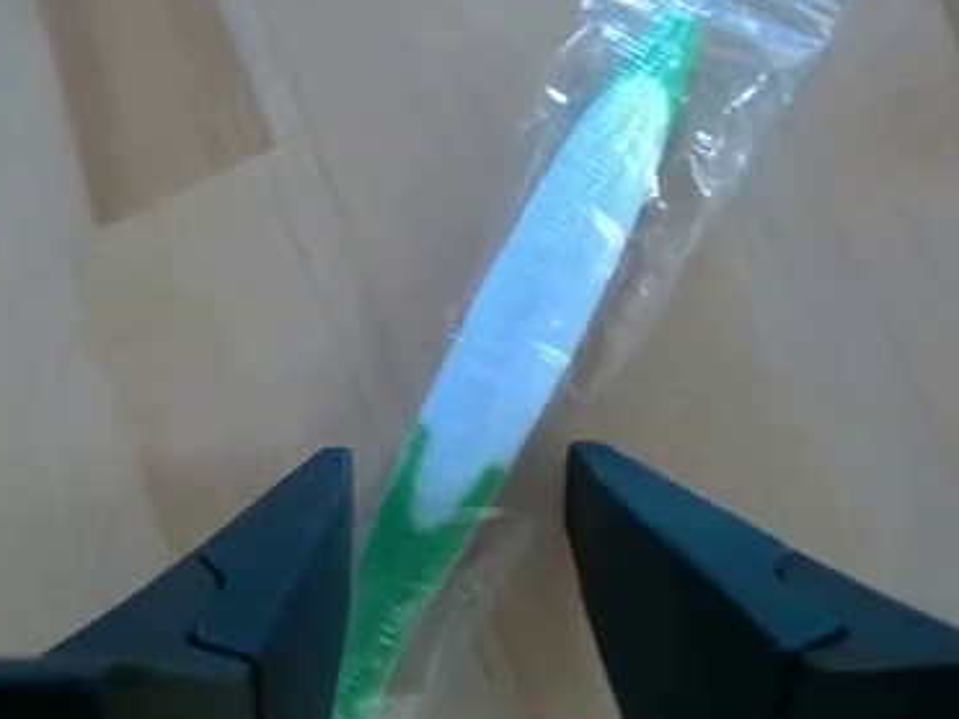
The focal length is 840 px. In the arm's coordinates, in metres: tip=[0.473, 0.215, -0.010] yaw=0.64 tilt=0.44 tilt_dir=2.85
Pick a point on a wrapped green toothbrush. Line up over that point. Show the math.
Wrapped green toothbrush: at (523, 394)
Where the gripper would land: (478, 470)
Gap right in the image ≈ 0.009 m
Gap up in the image ≈ 0.012 m
Image right, in the arm's axes = (cos(yaw), sin(yaw)) = (cos(0.64), sin(0.64)) = (0.802, 0.597)
Image up, in the arm's axes = (-sin(yaw), cos(yaw)) = (-0.597, 0.802)
Move = gap right × image right + gap up × image up = 0.009 × (0.802, 0.597) + 0.012 × (-0.597, 0.802) = (0.000, 0.015) m
Target = tip + move = (0.473, 0.215) + (0.000, 0.015) = (0.473, 0.230) m
Length of the move = √(0.000² + 0.015²) = 0.015 m
Lined up before moving (within 0.02 m)? 0.015 < 0.02, so yes
